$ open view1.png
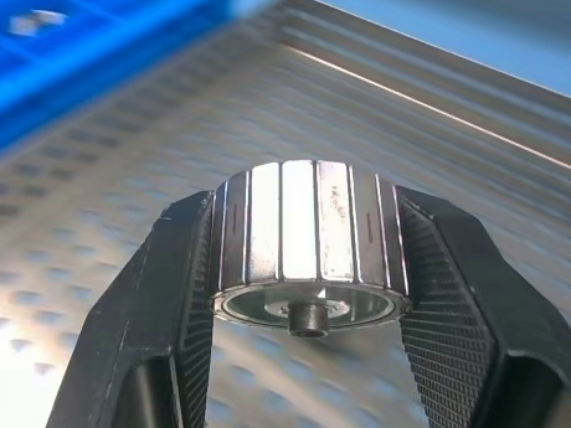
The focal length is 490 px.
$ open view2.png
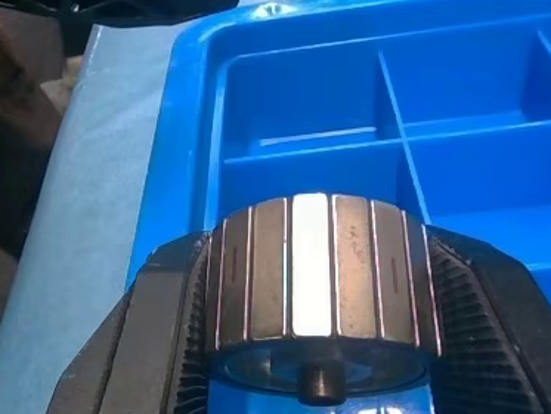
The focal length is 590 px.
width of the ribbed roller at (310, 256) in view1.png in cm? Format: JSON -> {"result_cm": 3.1}
